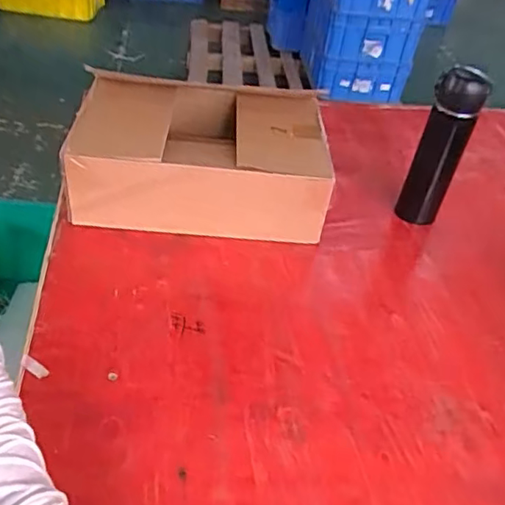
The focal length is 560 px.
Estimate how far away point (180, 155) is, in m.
0.742
